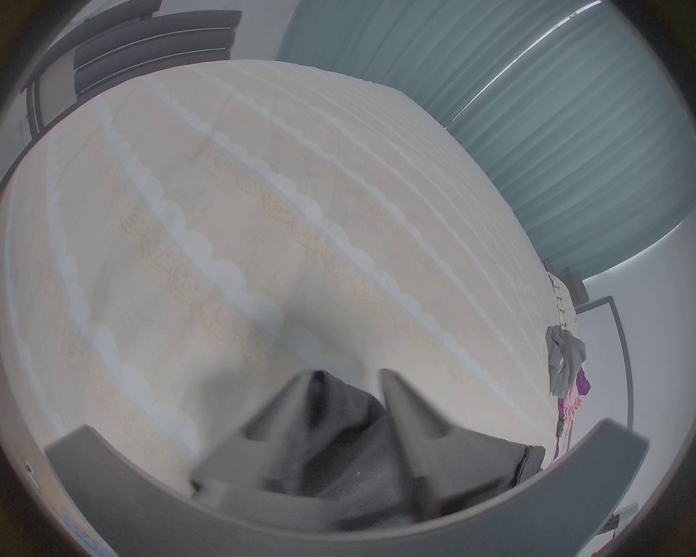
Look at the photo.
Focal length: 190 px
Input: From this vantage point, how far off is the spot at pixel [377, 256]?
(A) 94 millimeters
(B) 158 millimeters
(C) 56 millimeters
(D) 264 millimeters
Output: (B)
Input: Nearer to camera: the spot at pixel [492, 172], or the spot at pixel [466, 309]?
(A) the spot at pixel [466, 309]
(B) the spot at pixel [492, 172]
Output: (A)
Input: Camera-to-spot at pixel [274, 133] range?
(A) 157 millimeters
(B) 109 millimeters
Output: (A)
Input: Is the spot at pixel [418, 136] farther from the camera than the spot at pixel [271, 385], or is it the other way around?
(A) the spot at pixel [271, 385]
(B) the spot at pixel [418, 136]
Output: (B)
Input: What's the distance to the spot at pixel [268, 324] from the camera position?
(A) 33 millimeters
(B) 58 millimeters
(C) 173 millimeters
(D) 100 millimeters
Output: (D)
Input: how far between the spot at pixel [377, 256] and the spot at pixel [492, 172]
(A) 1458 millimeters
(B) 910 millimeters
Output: (A)
